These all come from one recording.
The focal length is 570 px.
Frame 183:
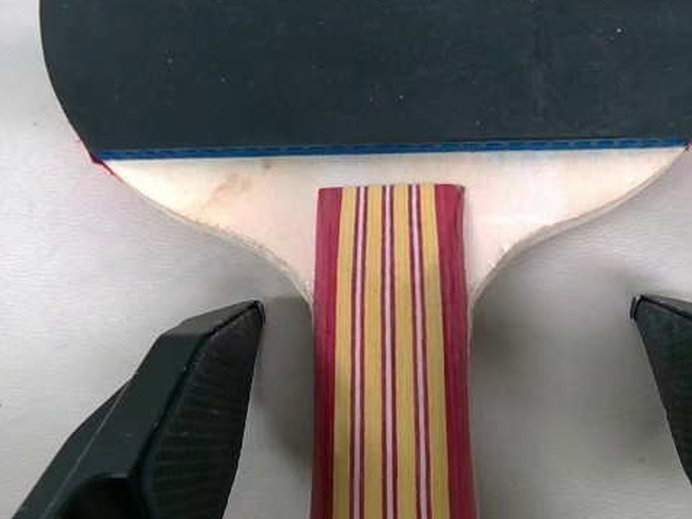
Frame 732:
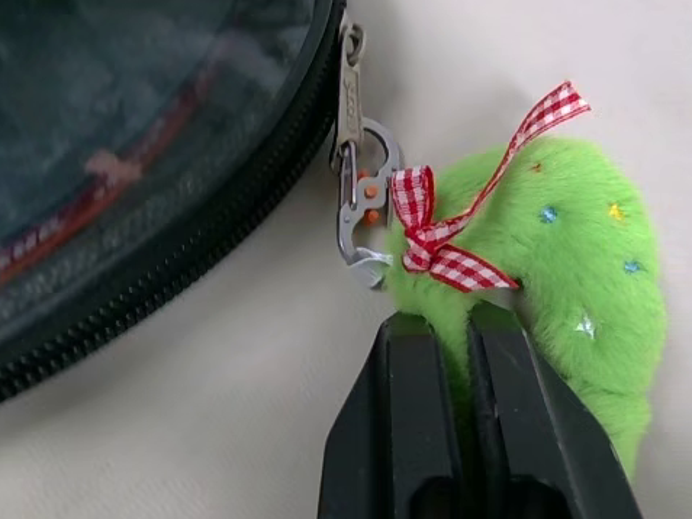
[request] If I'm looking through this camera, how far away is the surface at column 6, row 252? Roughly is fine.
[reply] 4 in.
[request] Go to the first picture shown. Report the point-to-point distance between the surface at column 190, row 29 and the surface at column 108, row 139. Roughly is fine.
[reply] 1 in.
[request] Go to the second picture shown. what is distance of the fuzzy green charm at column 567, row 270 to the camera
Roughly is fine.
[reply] 4 in.
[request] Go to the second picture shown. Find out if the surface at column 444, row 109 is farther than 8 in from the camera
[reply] No.
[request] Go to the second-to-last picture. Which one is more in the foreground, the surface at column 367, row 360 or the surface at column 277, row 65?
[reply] The surface at column 367, row 360.
